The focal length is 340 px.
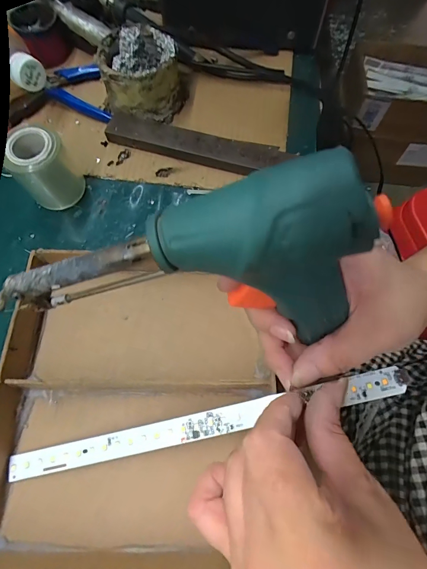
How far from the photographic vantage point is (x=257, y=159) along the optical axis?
13.49 inches

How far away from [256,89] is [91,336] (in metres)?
0.329

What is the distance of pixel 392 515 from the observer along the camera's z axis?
14.4 cm

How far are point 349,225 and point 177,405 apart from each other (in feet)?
0.674

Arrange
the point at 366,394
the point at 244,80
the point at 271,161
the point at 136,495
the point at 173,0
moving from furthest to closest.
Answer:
the point at 173,0 → the point at 244,80 → the point at 271,161 → the point at 136,495 → the point at 366,394

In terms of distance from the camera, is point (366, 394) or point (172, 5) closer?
point (366, 394)

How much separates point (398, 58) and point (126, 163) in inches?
40.61

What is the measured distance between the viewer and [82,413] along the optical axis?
0.885 ft

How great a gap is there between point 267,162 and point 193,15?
41.9 cm

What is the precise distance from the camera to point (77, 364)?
28.5cm

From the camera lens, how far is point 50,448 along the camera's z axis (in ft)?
0.828

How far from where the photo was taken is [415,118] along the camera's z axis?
3.175ft

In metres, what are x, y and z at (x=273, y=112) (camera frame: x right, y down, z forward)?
(0.069, -0.196, 0.387)

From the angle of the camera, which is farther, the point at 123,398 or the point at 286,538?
the point at 123,398

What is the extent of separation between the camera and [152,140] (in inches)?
13.99

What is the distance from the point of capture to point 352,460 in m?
0.161

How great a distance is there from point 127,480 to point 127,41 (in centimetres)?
38.5

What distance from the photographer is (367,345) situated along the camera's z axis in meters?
0.184

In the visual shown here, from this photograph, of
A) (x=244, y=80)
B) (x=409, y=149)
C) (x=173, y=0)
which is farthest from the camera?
(x=409, y=149)

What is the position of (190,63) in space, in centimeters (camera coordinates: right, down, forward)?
(-2.7, -25.9, 39.9)

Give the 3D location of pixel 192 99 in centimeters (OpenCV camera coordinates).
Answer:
(-2.4, -21.4, 39.3)

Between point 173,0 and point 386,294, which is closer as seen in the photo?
point 386,294

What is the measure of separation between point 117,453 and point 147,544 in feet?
0.205
